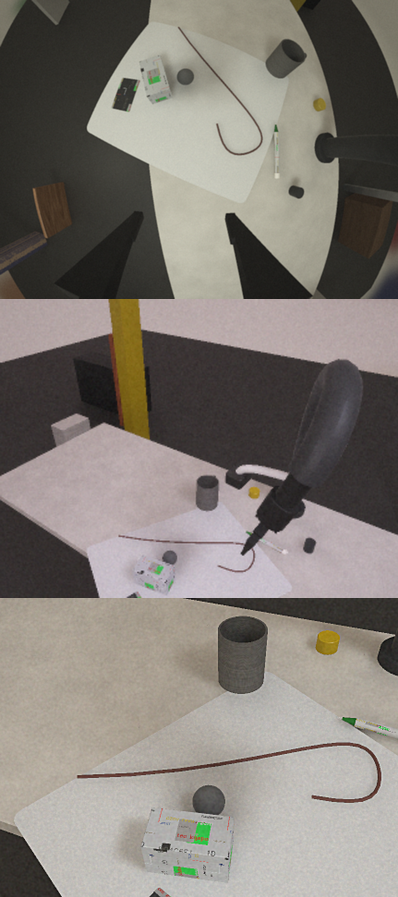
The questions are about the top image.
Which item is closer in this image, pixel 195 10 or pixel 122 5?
pixel 195 10

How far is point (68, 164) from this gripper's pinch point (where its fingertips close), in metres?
1.500

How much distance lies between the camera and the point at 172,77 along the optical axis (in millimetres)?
364

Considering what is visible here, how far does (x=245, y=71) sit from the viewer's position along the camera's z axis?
375 mm

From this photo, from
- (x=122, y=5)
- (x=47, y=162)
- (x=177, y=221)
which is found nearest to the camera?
(x=177, y=221)

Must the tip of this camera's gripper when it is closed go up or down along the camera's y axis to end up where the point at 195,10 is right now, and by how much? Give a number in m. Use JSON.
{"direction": "up", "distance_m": 0.492}

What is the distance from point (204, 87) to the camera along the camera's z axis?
36.8 cm

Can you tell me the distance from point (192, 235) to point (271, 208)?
0.213m

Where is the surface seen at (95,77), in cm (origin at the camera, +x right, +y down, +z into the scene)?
(-91.9, -63.7, 112.9)

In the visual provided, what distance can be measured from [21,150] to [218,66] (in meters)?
2.238

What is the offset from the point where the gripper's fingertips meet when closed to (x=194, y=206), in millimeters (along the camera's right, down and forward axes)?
(1, 79, 240)

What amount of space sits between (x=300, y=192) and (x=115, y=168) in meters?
1.190

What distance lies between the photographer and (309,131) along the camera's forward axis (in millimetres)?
382

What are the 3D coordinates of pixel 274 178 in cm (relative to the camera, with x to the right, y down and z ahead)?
(19.1, 7.3, 37.2)

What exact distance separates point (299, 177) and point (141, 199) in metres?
1.071

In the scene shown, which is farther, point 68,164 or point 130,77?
point 68,164

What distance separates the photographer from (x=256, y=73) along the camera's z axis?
376 millimetres

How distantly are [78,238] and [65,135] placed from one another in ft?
3.231

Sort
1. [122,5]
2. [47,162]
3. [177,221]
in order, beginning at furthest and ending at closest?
[122,5] → [47,162] → [177,221]

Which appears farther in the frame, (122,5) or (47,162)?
(122,5)

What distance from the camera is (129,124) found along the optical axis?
356 millimetres

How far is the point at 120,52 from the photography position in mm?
1146

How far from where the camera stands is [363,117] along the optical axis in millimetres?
1273

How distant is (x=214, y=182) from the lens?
362mm

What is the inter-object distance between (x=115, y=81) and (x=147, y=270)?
1.472 metres

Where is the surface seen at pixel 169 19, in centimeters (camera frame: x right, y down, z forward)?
(-9.1, -39.5, 37.1)
